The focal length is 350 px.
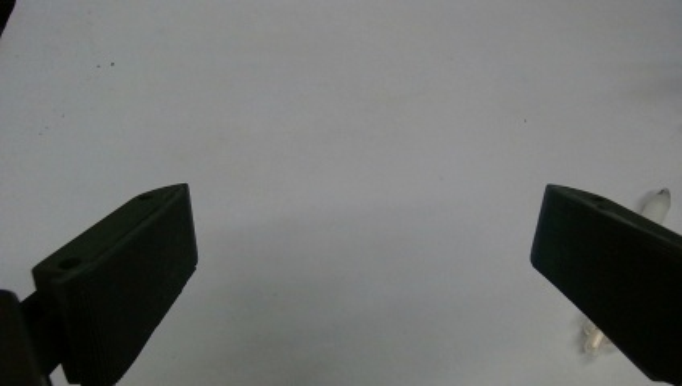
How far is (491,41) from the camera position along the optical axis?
0.328 m

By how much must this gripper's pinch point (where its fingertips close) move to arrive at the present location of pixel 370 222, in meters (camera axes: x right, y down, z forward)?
(0.006, 0.014, 0.078)

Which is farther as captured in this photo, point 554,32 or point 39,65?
point 554,32

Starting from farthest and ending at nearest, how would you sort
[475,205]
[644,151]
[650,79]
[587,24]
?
[587,24]
[650,79]
[644,151]
[475,205]

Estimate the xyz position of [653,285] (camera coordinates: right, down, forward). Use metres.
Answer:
(0.058, 0.017, 0.065)

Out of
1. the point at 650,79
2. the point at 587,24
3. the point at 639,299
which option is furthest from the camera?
the point at 587,24

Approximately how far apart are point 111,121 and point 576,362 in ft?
0.896

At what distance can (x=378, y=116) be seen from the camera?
23.9cm

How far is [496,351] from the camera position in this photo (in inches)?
6.32

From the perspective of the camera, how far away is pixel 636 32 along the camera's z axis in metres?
0.396

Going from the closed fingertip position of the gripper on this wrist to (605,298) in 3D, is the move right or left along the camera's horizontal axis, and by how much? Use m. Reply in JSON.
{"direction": "right", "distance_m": 0.047}

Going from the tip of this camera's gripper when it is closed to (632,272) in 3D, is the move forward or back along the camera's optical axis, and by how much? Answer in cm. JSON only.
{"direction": "back", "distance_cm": 4.3}

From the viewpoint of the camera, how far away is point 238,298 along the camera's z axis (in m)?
0.155

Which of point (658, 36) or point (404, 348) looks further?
point (658, 36)

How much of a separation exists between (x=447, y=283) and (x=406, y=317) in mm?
30

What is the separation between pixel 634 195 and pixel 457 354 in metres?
0.183

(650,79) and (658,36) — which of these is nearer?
(650,79)

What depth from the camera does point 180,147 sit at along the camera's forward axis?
0.642 ft

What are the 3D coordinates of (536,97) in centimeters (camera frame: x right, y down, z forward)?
(16.1, -7.9, 28.7)

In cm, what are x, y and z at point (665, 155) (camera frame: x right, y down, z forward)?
(25.2, -3.0, 27.0)

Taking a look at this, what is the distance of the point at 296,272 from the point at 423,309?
63 millimetres

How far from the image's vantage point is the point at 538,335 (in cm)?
16.8

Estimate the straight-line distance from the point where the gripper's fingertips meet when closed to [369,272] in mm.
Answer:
72

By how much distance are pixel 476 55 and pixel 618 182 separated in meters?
0.151

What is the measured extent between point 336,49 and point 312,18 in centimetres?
4.5

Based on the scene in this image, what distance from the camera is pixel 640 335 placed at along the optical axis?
0.220ft

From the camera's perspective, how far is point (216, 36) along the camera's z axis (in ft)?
0.851
